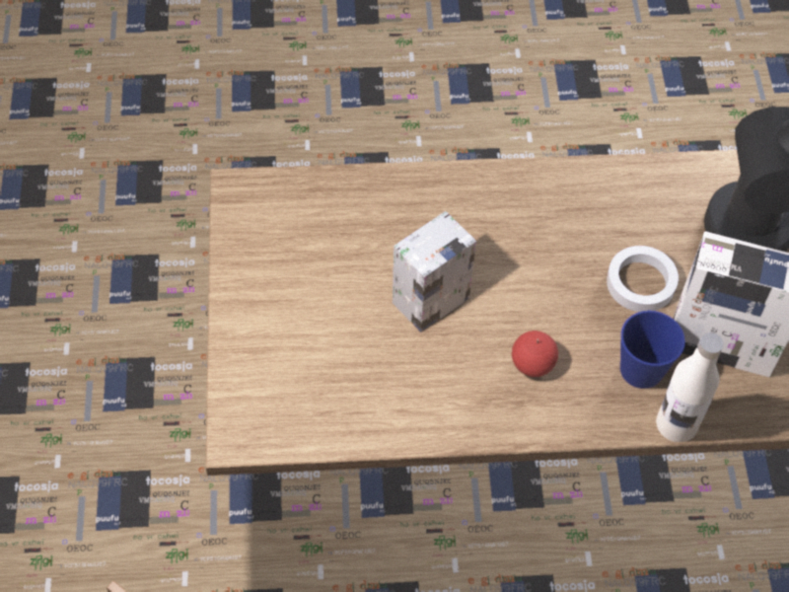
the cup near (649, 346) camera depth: 200 centimeters
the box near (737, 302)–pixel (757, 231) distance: 25 centimeters
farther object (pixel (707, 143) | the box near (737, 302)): pixel (707, 143)
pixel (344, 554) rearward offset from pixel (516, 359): 60 centimeters
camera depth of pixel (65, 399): 272 centimeters
